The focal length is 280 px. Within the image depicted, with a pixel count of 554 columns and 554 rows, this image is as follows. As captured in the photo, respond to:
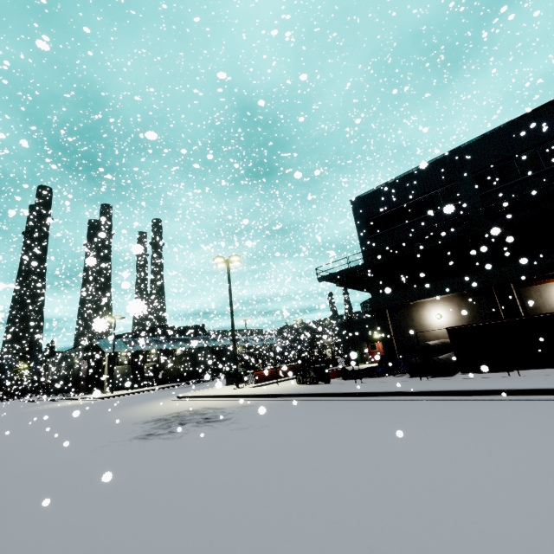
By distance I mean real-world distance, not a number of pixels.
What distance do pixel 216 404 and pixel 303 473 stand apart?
37.6 feet

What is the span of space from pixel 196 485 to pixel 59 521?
6.77 ft

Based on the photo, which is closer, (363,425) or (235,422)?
(363,425)

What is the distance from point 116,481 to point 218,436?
3056 mm

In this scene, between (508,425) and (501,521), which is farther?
(508,425)

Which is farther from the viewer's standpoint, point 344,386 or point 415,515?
point 344,386

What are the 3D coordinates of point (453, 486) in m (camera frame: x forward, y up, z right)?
(3.89, -2.95, 2.47)

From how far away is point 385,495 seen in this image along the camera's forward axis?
389 centimetres

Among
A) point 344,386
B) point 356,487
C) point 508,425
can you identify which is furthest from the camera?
point 344,386

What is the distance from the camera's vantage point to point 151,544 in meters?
3.48

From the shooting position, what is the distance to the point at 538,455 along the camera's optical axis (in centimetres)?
450

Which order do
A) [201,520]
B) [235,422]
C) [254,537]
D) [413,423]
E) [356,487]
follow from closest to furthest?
1. [254,537]
2. [201,520]
3. [356,487]
4. [413,423]
5. [235,422]

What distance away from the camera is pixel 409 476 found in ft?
14.3

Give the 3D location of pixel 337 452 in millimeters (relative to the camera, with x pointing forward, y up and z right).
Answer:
(5781, -3658, 1256)

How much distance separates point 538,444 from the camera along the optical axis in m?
4.92

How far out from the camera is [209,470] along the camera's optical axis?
5.68 metres

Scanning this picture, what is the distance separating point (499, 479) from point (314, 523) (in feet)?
9.00

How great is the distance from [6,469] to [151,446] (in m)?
3.84

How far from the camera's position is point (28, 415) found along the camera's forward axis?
2281cm

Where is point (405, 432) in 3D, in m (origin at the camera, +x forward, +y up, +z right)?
(6.50, -3.64, 3.01)

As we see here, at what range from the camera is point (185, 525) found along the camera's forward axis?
3.78 m

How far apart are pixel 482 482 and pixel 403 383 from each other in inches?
352

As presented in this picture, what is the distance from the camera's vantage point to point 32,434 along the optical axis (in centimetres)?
1328
